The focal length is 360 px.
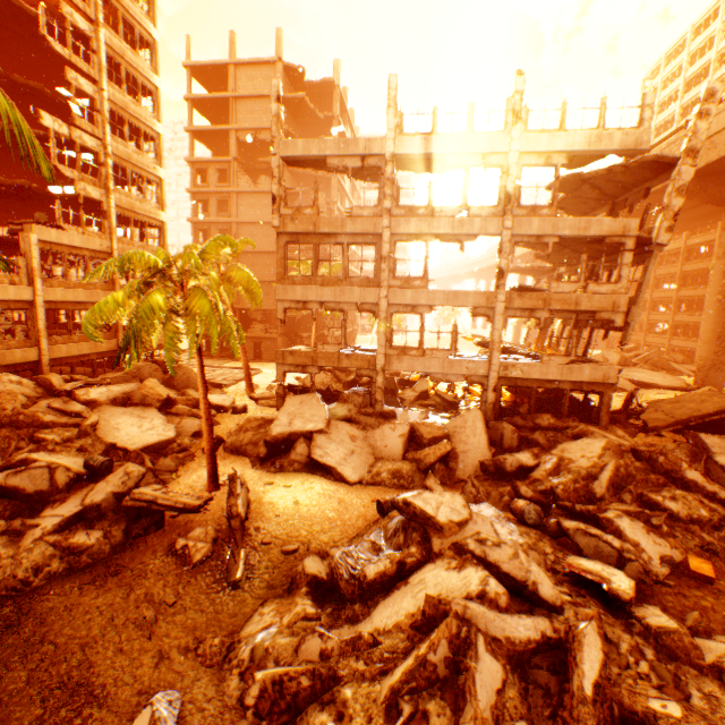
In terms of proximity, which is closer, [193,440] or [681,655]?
[681,655]

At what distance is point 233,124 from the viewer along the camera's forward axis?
3819 cm

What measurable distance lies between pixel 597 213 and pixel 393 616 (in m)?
23.6

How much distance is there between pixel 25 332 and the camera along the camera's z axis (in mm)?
25859

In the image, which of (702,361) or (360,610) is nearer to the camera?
(360,610)

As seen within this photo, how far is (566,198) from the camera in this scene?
20.2 metres

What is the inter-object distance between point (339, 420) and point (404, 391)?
24.6ft

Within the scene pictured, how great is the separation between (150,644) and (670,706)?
8.49m

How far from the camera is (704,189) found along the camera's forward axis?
968 inches

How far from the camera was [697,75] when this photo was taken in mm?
45125

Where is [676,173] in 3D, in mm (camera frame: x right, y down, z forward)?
(12364, -7419, 14258)

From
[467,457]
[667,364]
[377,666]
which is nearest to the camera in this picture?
[377,666]

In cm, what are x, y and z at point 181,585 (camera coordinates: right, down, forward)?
(-423, 521, 848)

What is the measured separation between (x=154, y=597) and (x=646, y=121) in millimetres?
22114

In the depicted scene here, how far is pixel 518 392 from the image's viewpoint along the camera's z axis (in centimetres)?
2094

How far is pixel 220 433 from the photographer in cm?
1772

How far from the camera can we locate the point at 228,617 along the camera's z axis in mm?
7723

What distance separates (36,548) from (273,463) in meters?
6.86

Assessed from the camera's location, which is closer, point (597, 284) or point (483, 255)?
point (597, 284)

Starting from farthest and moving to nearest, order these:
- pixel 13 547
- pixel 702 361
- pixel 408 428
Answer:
pixel 702 361, pixel 408 428, pixel 13 547

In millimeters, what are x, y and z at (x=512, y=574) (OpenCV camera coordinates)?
(2664, 3770, 6434)

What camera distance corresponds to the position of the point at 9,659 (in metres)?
6.84

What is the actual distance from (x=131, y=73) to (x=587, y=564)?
1335 inches
